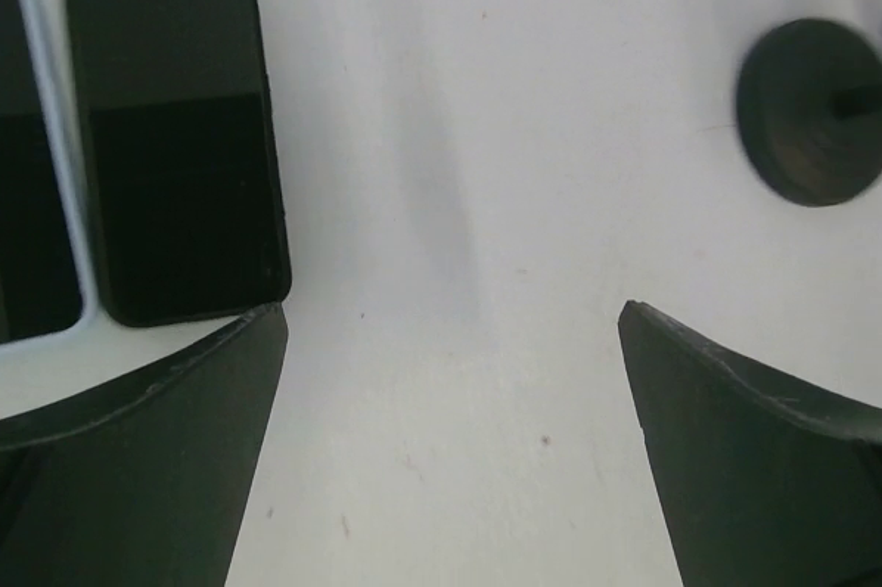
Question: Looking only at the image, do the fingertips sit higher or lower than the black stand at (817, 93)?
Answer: Lower

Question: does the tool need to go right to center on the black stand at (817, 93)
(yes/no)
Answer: Yes

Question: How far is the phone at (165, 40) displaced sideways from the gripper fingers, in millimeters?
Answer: 119 mm left

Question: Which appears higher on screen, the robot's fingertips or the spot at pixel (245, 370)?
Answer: The robot's fingertips

